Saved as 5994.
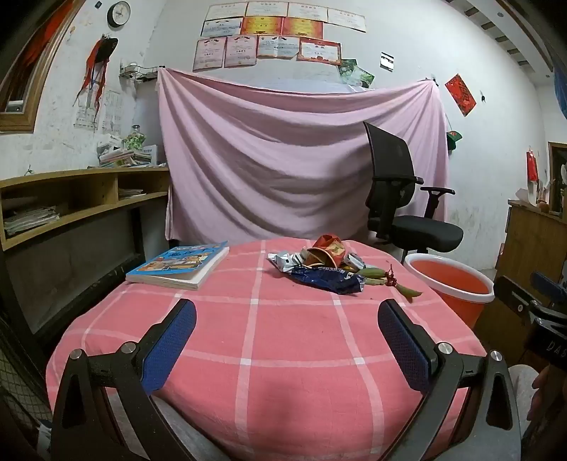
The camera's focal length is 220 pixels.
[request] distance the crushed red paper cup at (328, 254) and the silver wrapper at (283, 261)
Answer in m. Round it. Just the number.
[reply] 0.07
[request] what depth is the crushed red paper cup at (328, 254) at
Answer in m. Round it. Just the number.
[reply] 0.35
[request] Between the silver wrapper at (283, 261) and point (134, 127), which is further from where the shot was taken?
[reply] point (134, 127)
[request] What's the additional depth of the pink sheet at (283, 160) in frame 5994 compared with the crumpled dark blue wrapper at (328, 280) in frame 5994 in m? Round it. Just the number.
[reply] 0.81
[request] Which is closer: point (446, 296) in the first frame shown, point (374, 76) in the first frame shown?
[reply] point (446, 296) in the first frame shown
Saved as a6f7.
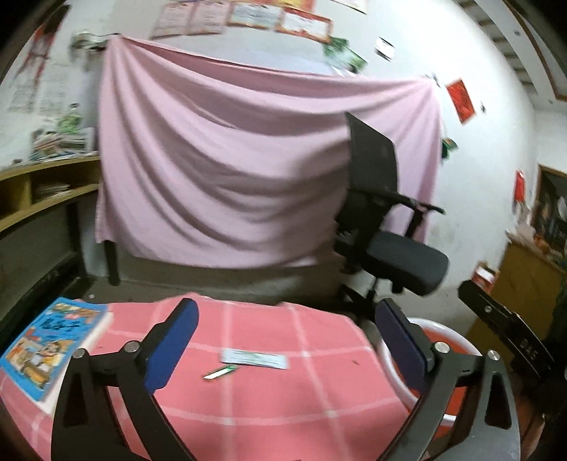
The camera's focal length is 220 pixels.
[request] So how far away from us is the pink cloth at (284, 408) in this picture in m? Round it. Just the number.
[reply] 0.18
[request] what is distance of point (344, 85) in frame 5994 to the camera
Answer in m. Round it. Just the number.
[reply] 1.07
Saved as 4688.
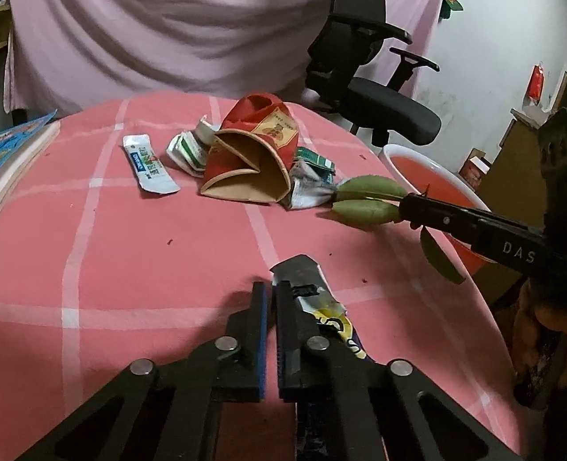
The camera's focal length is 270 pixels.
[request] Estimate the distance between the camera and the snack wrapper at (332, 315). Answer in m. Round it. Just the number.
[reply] 0.11
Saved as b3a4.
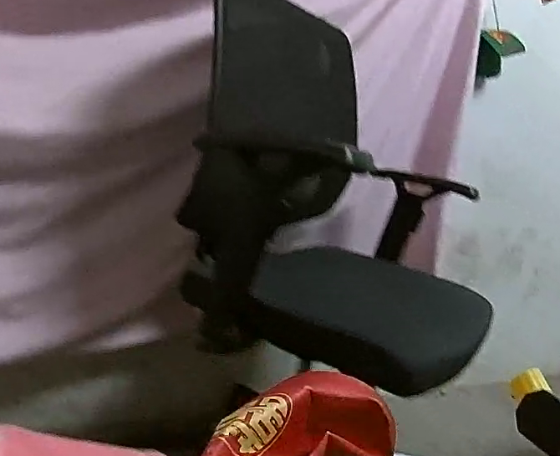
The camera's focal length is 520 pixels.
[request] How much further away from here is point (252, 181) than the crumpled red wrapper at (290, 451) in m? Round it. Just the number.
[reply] 0.50
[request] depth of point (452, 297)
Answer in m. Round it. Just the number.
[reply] 0.88
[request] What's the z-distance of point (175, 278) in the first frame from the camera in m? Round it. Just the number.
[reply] 0.30
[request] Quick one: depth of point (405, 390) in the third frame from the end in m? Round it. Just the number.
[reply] 0.21
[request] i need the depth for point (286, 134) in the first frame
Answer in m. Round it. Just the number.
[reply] 1.11
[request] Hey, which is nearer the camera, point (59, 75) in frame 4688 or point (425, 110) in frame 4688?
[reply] point (59, 75) in frame 4688
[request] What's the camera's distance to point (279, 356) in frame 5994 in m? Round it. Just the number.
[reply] 0.19
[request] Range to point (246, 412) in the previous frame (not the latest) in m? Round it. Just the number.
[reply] 0.09
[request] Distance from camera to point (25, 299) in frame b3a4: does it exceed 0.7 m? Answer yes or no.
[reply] yes
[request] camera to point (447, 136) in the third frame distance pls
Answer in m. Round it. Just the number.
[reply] 1.69
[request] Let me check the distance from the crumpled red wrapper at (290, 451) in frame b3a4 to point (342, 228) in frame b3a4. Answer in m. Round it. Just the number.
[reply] 1.07
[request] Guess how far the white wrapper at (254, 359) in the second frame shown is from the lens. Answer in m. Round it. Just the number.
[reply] 0.24
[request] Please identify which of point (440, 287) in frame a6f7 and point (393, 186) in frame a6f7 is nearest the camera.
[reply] point (393, 186) in frame a6f7
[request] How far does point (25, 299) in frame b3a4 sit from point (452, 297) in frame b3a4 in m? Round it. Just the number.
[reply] 0.79
